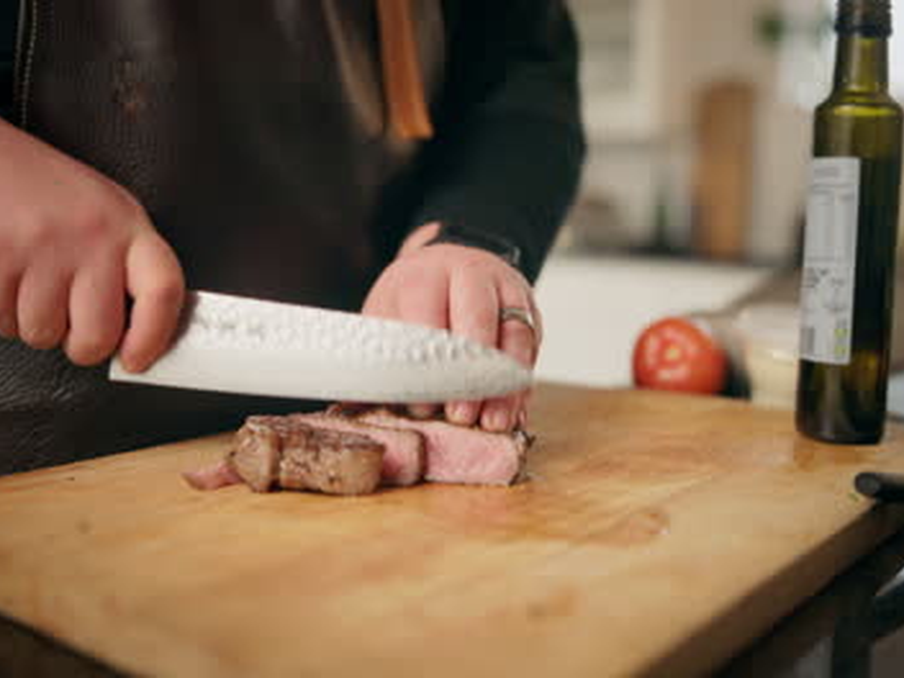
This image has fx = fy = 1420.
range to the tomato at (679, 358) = 0.973 metres
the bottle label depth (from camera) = 0.764 metres
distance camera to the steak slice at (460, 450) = 0.702 metres
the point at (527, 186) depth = 0.899 metres
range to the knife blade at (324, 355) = 0.687 metres
